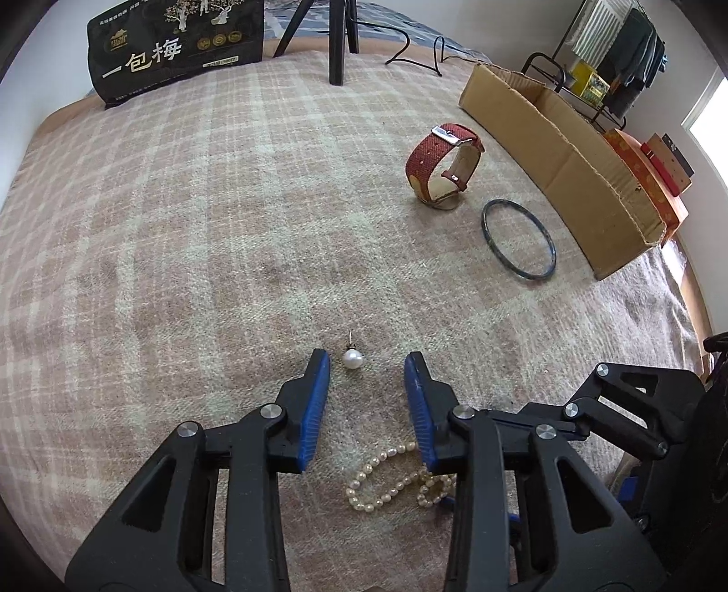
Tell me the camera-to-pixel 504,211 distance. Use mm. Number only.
194
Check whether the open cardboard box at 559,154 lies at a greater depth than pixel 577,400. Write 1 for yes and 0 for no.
1
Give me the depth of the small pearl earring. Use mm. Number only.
125
